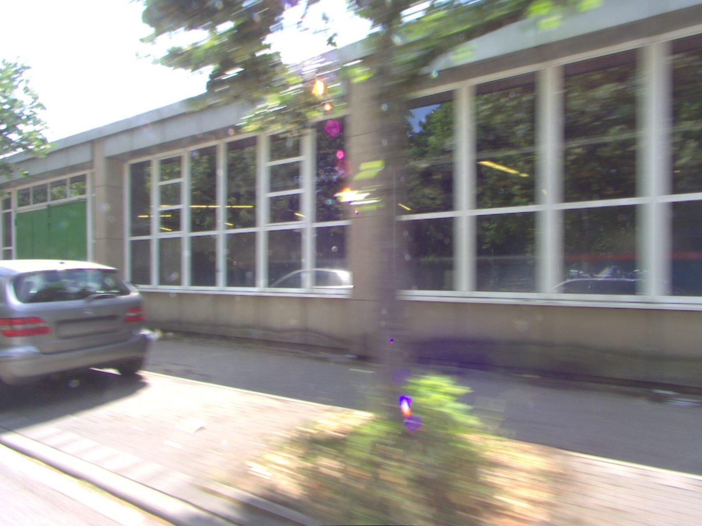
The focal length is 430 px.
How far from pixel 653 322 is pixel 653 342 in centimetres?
23

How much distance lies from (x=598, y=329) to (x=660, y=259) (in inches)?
41.9

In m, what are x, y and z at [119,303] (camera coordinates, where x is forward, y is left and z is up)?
(5.61, 2.94, -0.49)

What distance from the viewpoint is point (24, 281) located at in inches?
201

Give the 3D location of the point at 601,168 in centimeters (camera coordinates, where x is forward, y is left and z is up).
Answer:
(1902, -1132, 412)

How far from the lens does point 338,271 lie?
8.74 metres

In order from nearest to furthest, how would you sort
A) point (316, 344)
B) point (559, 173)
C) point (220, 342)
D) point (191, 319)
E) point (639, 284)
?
point (639, 284)
point (559, 173)
point (316, 344)
point (220, 342)
point (191, 319)

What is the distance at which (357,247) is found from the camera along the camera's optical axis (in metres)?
6.73

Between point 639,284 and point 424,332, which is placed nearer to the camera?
point 639,284

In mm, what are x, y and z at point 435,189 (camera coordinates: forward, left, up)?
(24633, -4865, 4050)

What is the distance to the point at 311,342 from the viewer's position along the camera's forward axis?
7.68 m

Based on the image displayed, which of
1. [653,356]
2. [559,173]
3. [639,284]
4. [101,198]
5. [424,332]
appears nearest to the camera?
[653,356]

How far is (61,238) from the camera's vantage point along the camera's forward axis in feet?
43.2

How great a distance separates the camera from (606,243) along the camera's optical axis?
5318 mm

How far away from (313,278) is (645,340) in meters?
5.10

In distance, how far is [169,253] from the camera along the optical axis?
10416 millimetres

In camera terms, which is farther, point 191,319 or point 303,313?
point 191,319

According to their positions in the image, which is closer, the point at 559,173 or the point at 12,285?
the point at 12,285

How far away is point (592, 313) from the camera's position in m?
5.22

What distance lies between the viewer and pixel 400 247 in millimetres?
3044

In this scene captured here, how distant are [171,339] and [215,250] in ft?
6.81

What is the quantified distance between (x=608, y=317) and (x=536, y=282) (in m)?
1.65

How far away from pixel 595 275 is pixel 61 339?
6.49 metres
